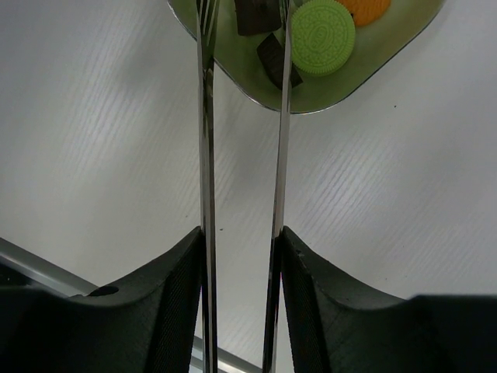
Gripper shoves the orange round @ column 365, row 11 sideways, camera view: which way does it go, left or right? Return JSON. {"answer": "right"}
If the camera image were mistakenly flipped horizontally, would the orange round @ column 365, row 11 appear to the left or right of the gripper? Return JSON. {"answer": "left"}
